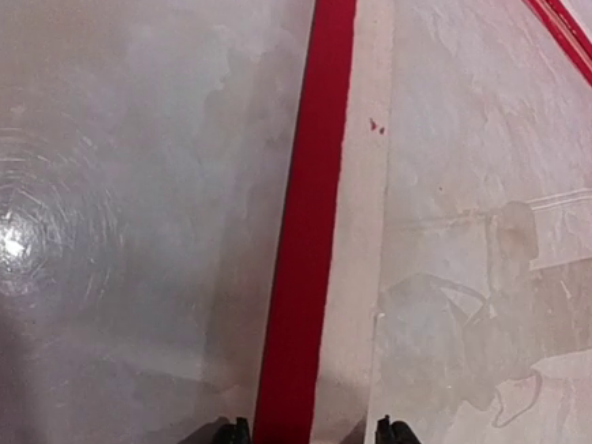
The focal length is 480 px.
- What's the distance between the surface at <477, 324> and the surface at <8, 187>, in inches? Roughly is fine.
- about 6 inches
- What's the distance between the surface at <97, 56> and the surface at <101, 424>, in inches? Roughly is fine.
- about 3 inches
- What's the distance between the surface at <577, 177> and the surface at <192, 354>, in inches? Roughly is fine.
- about 10 inches
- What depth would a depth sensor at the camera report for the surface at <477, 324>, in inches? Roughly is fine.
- about 6 inches
